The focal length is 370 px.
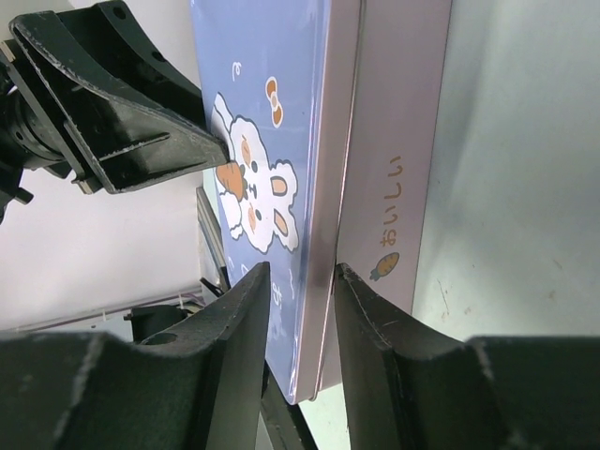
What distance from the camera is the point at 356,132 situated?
0.128 meters

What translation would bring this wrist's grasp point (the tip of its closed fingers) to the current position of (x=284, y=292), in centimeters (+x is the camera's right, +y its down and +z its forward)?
(-0.8, 1.2, 1.5)

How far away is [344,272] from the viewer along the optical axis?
128mm

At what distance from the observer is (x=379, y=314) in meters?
0.091

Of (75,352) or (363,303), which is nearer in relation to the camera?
(75,352)

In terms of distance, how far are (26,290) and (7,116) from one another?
1.918ft

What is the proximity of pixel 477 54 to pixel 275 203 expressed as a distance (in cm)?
9.6

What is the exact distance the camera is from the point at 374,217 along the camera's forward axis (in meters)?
0.148

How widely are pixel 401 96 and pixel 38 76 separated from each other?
20.0cm

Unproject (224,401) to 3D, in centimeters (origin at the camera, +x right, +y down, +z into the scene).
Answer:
(-1.5, 3.2, 6.7)

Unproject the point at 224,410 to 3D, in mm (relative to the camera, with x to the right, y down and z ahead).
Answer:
(-15, 34, 68)

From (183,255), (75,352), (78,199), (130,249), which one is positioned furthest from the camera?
(183,255)

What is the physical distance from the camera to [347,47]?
0.367 feet

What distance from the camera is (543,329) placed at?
12.5 cm

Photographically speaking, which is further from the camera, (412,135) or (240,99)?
(240,99)

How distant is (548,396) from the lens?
0.031m

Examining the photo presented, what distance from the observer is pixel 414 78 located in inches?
5.23

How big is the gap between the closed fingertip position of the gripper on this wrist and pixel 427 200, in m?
0.064

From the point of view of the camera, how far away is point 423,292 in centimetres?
17.7

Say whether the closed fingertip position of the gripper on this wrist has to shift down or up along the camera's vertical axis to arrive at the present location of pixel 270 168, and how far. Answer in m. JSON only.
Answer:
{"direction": "up", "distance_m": 0.042}

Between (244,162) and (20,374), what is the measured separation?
0.516 feet

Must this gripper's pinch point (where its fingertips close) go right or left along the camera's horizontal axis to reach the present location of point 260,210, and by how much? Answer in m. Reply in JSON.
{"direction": "left", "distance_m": 0.020}

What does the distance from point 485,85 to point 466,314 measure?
0.301 feet

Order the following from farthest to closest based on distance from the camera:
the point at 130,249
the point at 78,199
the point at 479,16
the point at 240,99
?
1. the point at 130,249
2. the point at 78,199
3. the point at 240,99
4. the point at 479,16

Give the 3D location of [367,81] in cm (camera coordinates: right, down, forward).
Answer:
(2.1, -4.9, 12.2)

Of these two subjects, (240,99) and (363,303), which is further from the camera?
(240,99)

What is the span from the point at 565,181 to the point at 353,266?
7.9 centimetres
